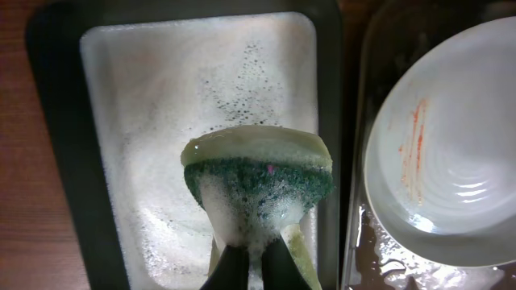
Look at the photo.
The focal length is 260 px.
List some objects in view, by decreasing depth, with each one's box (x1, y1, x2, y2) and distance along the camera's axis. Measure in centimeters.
- white plate: [364, 18, 516, 267], 20.9 cm
- clear plastic tray: [343, 0, 516, 290], 18.6 cm
- black rectangular tray: [26, 0, 355, 290], 17.0 cm

